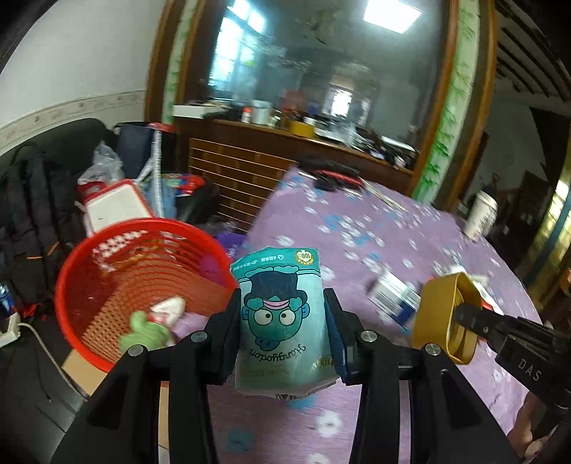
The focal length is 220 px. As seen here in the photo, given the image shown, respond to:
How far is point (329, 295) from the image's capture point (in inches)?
4.26

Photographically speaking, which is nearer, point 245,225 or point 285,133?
point 285,133

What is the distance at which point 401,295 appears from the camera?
0.25 metres

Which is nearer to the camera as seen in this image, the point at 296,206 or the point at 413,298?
the point at 413,298

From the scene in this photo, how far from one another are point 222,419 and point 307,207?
40.7 centimetres

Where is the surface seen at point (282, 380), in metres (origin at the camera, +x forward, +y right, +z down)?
(0.081, -0.001, 0.062)

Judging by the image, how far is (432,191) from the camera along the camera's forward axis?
1.00 metres

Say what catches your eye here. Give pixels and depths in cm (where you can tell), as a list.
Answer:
- red mesh basket [107,271]
- gold tin [443,314]: 10.7 cm
- teal tissue pack [282,314]: 9.7 cm

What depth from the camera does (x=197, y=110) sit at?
0.83 meters

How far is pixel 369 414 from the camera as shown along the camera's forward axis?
4.1cm

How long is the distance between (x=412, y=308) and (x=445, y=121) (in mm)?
1103

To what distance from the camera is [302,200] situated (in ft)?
1.59

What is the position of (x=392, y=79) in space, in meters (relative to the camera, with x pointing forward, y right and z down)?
(0.750, 0.518, -0.752)

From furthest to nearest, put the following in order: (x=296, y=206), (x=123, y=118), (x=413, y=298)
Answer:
(x=123, y=118)
(x=296, y=206)
(x=413, y=298)

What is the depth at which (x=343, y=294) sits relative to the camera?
11.06 inches

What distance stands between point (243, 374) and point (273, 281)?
0.05 m

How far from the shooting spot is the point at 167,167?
100.8 centimetres

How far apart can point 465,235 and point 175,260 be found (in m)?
0.90
